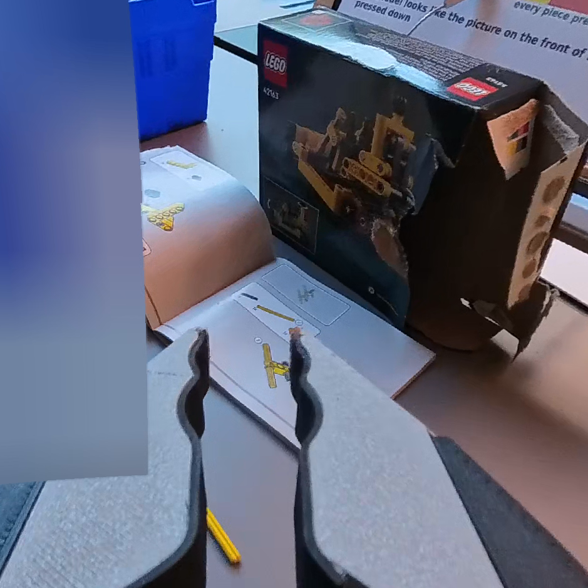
The camera sees the surface at column 229, row 407 at a depth of 9.6in.
The z-distance from the camera to the surface at column 583, row 372 is 11.3in.
As the crow flies, the surface at column 229, row 407 to the surface at column 170, row 194 is 5.6in.
In the real scene, the surface at column 556, row 216 and the surface at column 445, row 198 are separated by 1.9in, point to point.
Measured from the camera, the surface at column 445, row 198 is 9.9in away.
